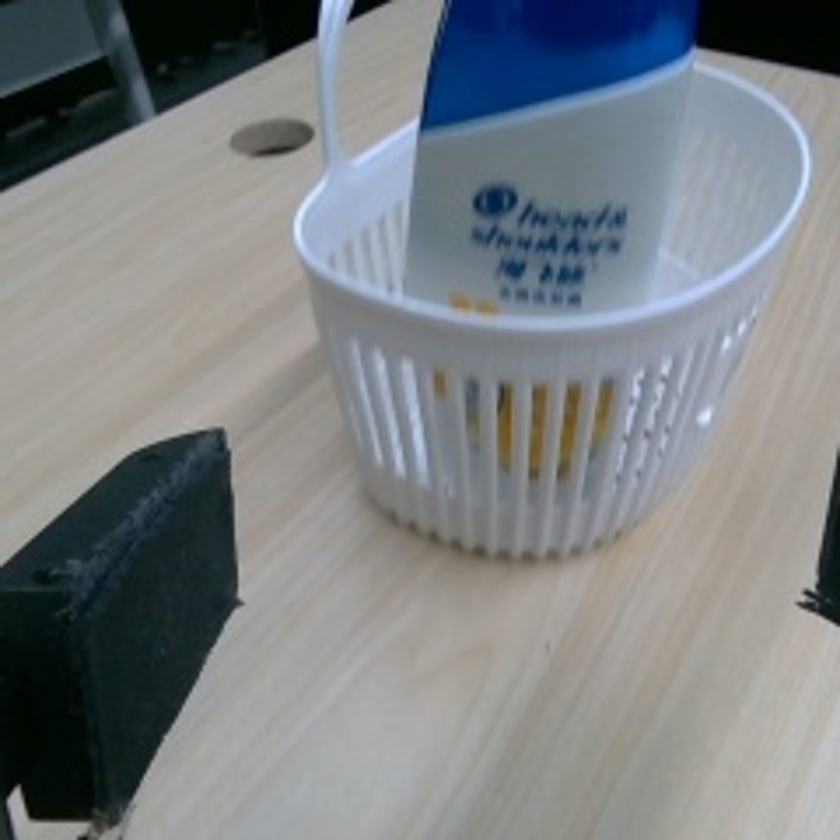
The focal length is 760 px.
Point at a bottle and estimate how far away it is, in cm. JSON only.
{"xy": [558, 82], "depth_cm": 14.0}
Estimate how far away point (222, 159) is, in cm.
42.7
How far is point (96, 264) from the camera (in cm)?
36.0
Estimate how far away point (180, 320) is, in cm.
32.7
